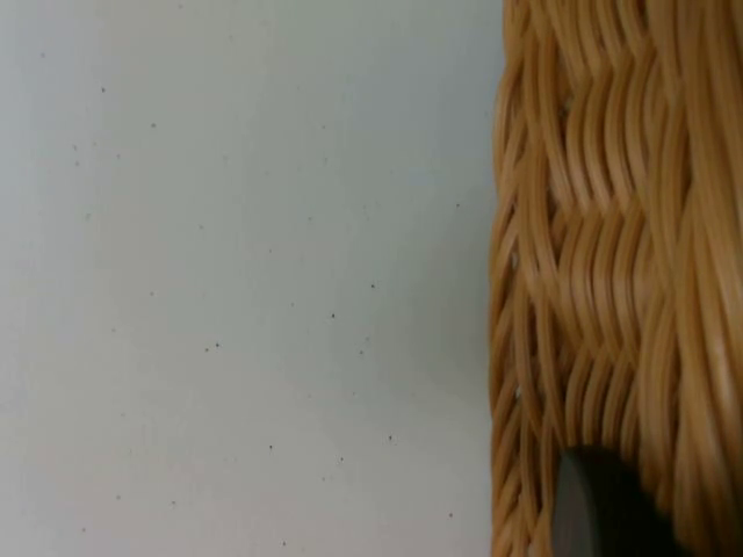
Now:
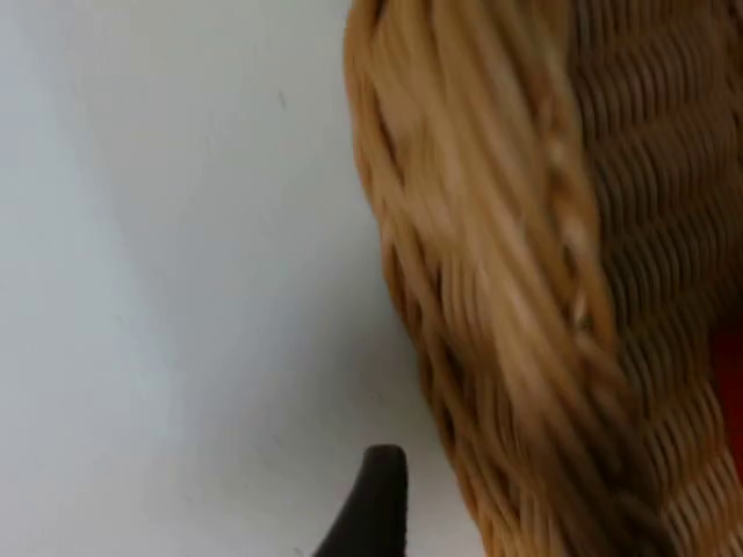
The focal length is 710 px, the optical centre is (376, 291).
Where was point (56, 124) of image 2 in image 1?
out of view
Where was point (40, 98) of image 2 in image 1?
out of view
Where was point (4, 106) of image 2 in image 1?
out of view
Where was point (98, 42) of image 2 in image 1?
out of view
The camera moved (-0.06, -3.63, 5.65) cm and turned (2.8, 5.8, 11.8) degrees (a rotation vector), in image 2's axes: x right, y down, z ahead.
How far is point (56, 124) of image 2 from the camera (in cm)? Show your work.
Match in image 1: out of view, so can't triangulate
Depth ≈ 12.3 cm
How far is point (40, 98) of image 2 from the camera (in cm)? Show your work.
Match in image 1: out of view, so can't triangulate
Depth ≈ 12.2 cm
